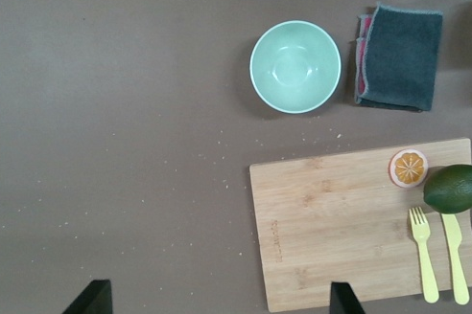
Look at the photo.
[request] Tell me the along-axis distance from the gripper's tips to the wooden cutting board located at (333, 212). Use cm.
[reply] 38.8
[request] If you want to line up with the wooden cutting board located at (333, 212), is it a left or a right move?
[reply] right
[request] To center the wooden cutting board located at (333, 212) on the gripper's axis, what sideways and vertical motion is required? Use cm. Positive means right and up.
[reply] (14.1, -7.1)
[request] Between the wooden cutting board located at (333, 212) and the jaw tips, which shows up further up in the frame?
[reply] the wooden cutting board located at (333, 212)
